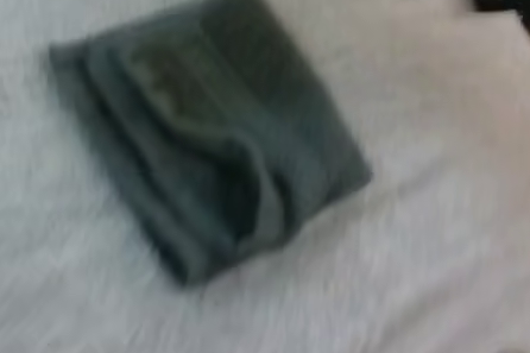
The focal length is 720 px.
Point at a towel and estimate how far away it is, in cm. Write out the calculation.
Position in the image: (207, 155)
Opposite edges: (146, 18), (285, 243)
Span in the image = √((285 − 146)² + (243 − 18)²) = 264 px
True span ≈ 14.7 cm
Distance = focal length × true span / span in the image = 720 × 14.7 / 264 = 40.1 cm
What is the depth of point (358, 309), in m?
0.411
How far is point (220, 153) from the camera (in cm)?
38.7
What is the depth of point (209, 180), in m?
0.384
